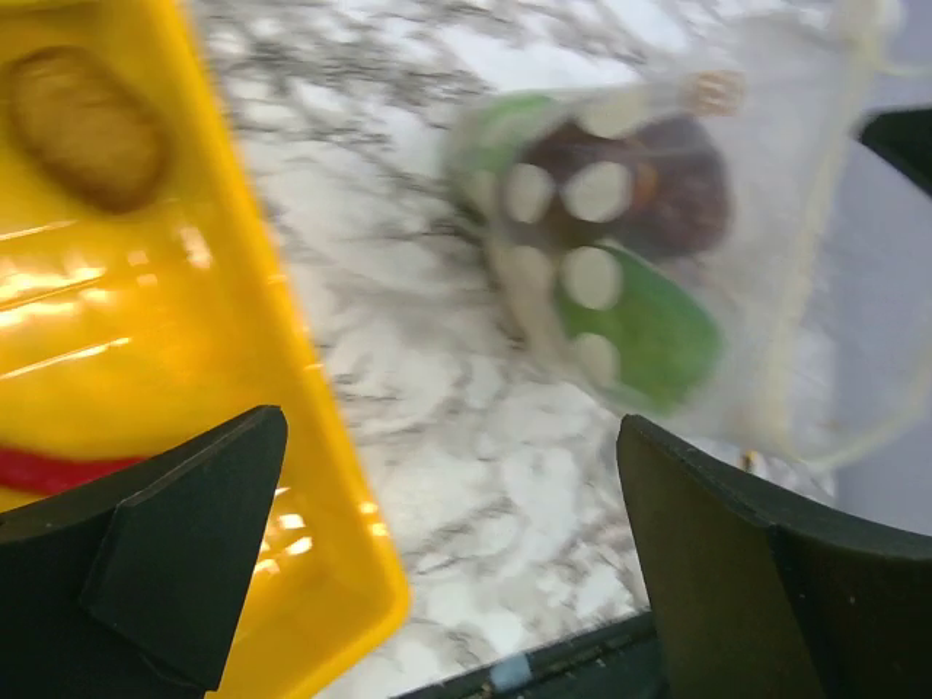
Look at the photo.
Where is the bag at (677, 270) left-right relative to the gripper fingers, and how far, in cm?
9.9 centimeters to the right
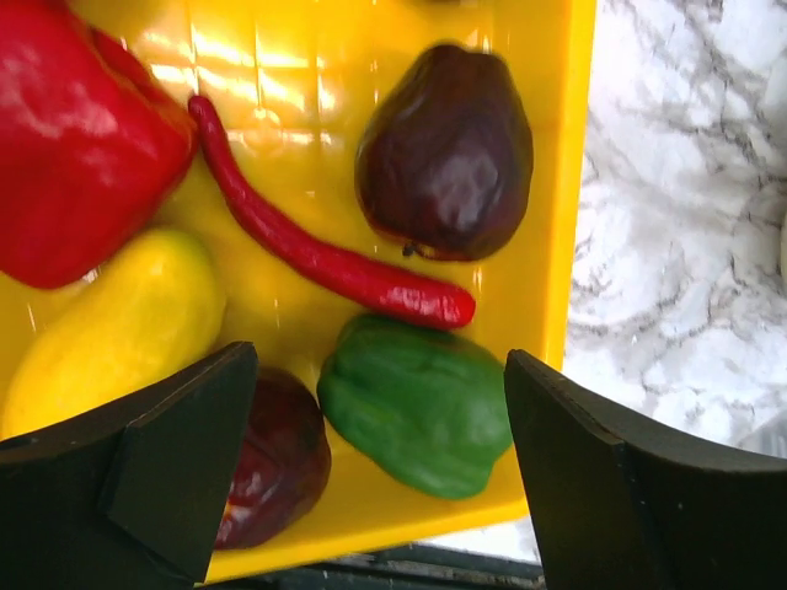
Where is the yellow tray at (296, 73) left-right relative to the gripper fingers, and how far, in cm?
3.8 centimeters to the left
